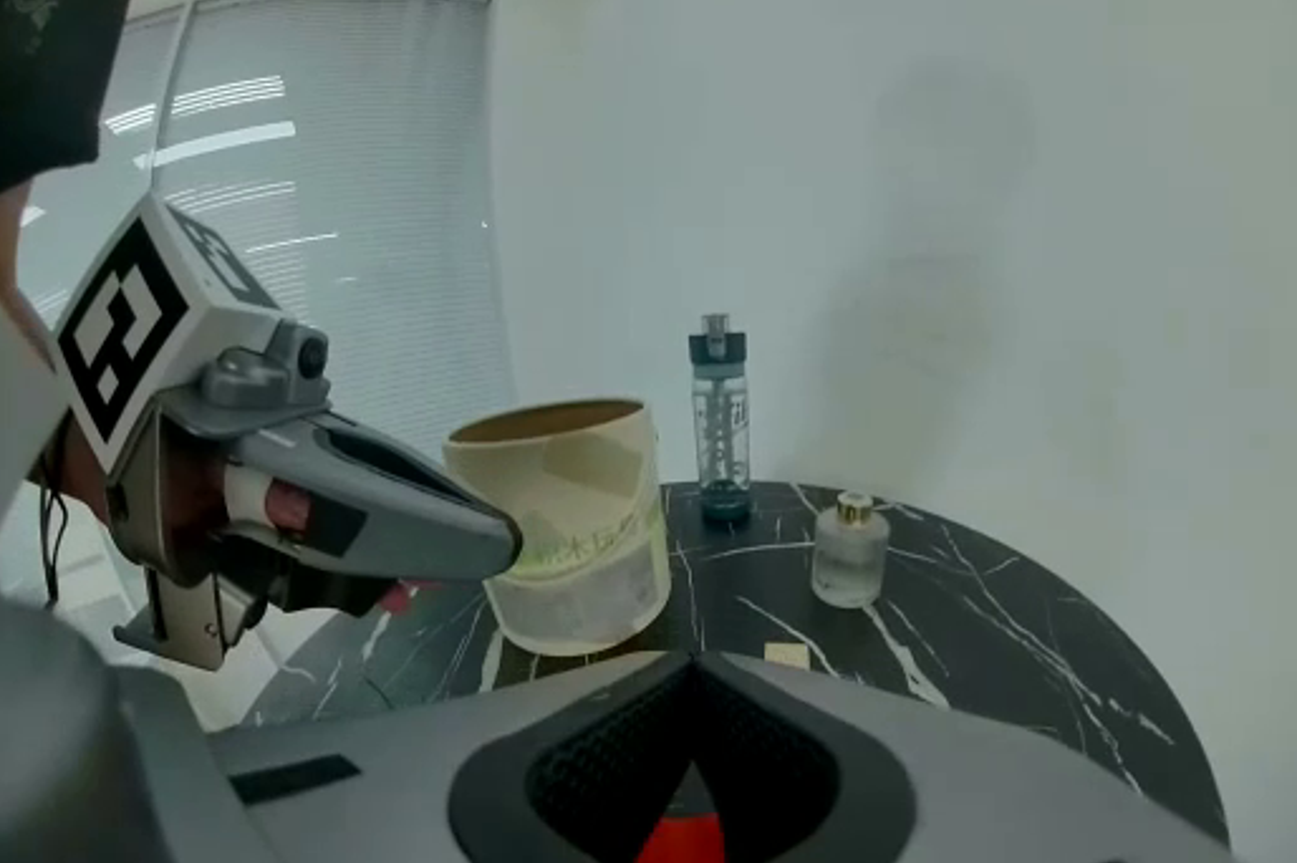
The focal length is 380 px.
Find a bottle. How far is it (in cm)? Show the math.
Pixel: (851, 538)
Opposite edges: (813, 546), (886, 554)
Size in pixels = sqrt((886 - 813)**2 + (554 - 546)**2) = 73 px
Real size ~ 6.4 cm
Depth = focal length * real size / size in pixels = 380 * 6.4 / 73 = 33.3 cm
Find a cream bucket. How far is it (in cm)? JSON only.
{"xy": [571, 470], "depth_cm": 24.1}
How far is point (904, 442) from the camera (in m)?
0.564
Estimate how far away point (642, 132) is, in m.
0.667
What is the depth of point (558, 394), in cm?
108.8
